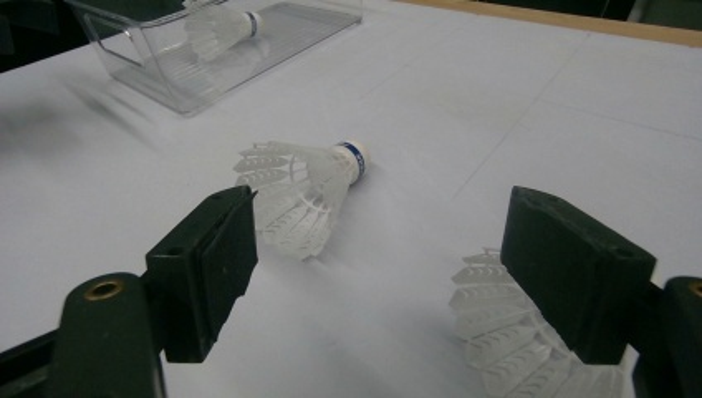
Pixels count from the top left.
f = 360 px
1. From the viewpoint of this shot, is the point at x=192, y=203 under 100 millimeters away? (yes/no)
no
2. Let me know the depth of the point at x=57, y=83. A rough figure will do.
approx. 373 millimeters
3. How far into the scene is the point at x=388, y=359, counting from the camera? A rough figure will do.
approx. 151 millimeters
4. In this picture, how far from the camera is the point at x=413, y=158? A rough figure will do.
approx. 241 millimeters
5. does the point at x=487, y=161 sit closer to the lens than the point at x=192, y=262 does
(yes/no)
no
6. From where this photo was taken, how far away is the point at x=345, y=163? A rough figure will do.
approx. 203 millimeters
